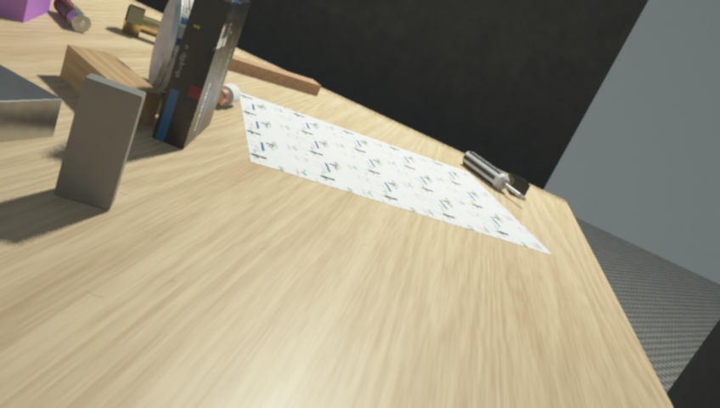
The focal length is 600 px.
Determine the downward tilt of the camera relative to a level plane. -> 18 degrees
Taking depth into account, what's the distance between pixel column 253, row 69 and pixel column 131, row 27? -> 146 mm
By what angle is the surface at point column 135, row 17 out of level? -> 60 degrees
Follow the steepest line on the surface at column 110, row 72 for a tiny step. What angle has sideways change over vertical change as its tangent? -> 90 degrees
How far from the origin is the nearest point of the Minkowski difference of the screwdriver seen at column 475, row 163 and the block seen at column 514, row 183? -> 8 mm
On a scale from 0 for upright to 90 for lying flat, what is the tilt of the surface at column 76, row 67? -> 0 degrees
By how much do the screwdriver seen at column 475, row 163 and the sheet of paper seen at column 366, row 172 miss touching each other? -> 11 mm
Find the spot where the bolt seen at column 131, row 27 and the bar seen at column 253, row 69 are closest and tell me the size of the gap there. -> 49 mm
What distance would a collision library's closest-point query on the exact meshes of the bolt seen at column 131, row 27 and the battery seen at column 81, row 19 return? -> 48 mm
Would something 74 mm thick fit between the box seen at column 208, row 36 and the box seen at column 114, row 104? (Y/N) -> Y
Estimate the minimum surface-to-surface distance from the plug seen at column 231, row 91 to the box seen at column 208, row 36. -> 58 mm
